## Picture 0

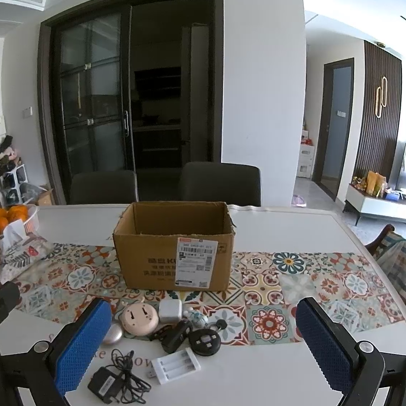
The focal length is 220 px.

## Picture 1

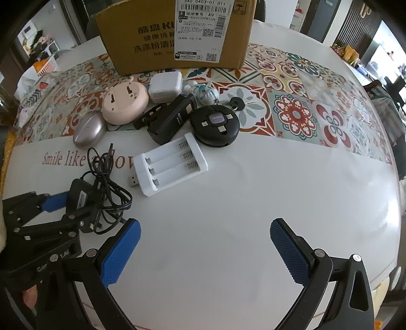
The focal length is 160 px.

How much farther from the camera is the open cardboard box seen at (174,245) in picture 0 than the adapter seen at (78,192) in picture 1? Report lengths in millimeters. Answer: 279 millimetres
